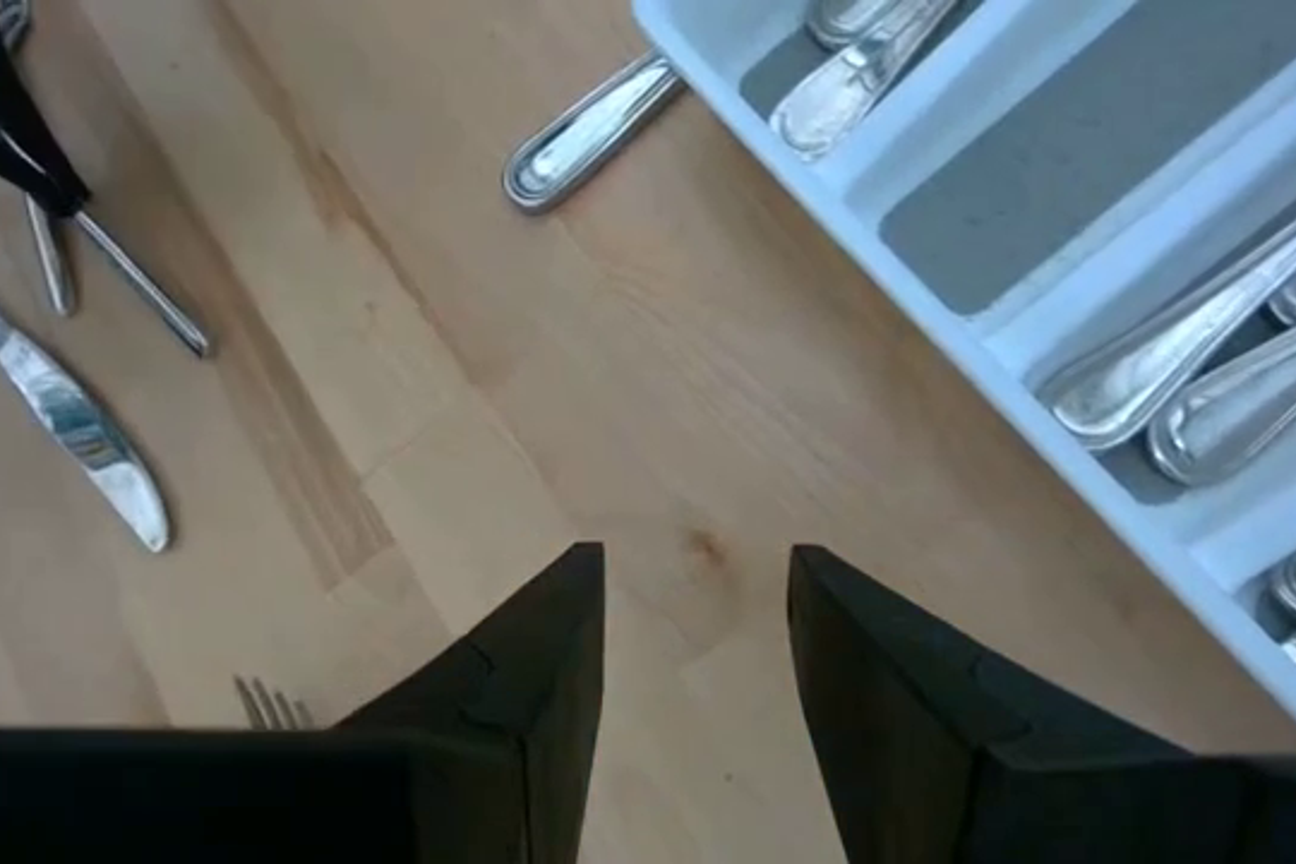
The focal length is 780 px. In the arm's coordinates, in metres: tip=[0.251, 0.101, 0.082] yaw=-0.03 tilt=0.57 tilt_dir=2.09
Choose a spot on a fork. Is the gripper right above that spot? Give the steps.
Fork: at (255, 697)
Going straight down, the gripper lands at: (782, 551)
Offset right in the image ~ -0.155 m
Offset up in the image ~ -0.045 m
Image right, in the arm's axes = (cos(yaw), sin(yaw)) = (cos(-0.03), sin(-0.03)) = (1.000, -0.030)
Image up, in the arm's axes = (-sin(yaw), cos(yaw)) = (0.030, 1.000)
Move = offset right * image right + offset up * image up = -0.155 * (1.000, -0.030) + (-0.045) * (0.030, 1.000) = (-0.156, -0.040) m
Goal = tip + move = (0.251, 0.101) + (-0.156, -0.040) = (0.095, 0.061) m
Length of the move = sqrt((-0.156)**2 + (-0.040)**2) = 0.161 m
Lined up (within 0.02 m)? 0.161 >= 0.02, so no
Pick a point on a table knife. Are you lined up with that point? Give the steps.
Table knife: at (63, 409)
Going straight down, the gripper lands at: (782, 551)
Offset right in the image ~ -0.237 m
Offset up in the image ~ 0.045 m
Image right, in the arm's axes = (cos(yaw), sin(yaw)) = (cos(-0.03), sin(-0.03)) = (1.000, -0.030)
Image up, in the arm's axes = (-sin(yaw), cos(yaw)) = (0.030, 1.000)
Move = offset right * image right + offset up * image up = -0.237 * (1.000, -0.030) + 0.045 * (0.030, 1.000) = (-0.236, 0.052) m
Goal = tip + move = (0.251, 0.101) + (-0.236, 0.052) = (0.015, 0.153) m
Length of the move = sqrt((-0.236)**2 + 0.052**2) = 0.242 m
Lined up (within 0.02 m)? 0.242 >= 0.02, so no
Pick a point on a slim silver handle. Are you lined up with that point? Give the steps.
Slim silver handle: at (570, 147)
Going straight down, the gripper lands at: (782, 551)
Offset right in the image ~ -0.057 m
Offset up in the image ~ 0.114 m
Image right, in the arm's axes = (cos(yaw), sin(yaw)) = (cos(-0.03), sin(-0.03)) = (1.000, -0.030)
Image up, in the arm's axes = (-sin(yaw), cos(yaw)) = (0.030, 1.000)
Move = offset right * image right + offset up * image up = -0.057 * (1.000, -0.030) + 0.114 * (0.030, 1.000) = (-0.054, 0.116) m
Goal = tip + move = (0.251, 0.101) + (-0.054, 0.116) = (0.197, 0.217) m
Length of the move = sqrt((-0.054)**2 + 0.116**2) = 0.128 m
Lined up (within 0.02 m)? 0.128 >= 0.02, so no
